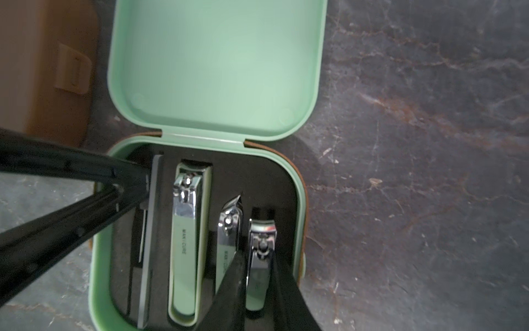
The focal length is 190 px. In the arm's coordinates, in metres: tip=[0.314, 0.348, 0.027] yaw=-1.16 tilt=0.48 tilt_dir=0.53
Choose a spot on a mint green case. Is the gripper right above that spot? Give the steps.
Mint green case: pixel (213, 67)
Where the gripper would land: (262, 252)
Offset right in the picture ~ -0.030 m
Offset up in the picture ~ 0.101 m
Picture right, in the arm's axes = (cos(yaw), sin(yaw)) = (cos(-1.16), sin(-1.16)) = (0.399, -0.917)
Picture up, in the arm's axes = (-sin(yaw), cos(yaw)) = (0.917, 0.399)
Move = offset right * picture right + offset up * picture up = -0.030 * (0.399, -0.917) + 0.101 * (0.917, 0.399) = (0.081, 0.068) m
New position = tip + move = (0.314, 0.348) + (0.081, 0.068) = (0.395, 0.416) m
Length of the move = sqrt(0.081**2 + 0.068**2) = 0.106 m
Lined up (within 0.02 m)? 0.106 >= 0.02, so no
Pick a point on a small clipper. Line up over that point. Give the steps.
Small clipper: pixel (230, 218)
Where the gripper would land: (262, 252)
Offset right in the picture ~ -0.016 m
Offset up in the picture ~ 0.022 m
Picture right, in the arm's axes = (cos(yaw), sin(yaw)) = (cos(-1.16), sin(-1.16)) = (0.399, -0.917)
Picture up, in the arm's axes = (-sin(yaw), cos(yaw)) = (0.917, 0.399)
Move = offset right * picture right + offset up * picture up = -0.016 * (0.399, -0.917) + 0.022 * (0.917, 0.399) = (0.014, 0.023) m
New position = tip + move = (0.314, 0.348) + (0.014, 0.023) = (0.328, 0.371) m
Length of the move = sqrt(0.014**2 + 0.023**2) = 0.027 m
Lined up before moving (within 0.02 m)? 0.027 >= 0.02, so no
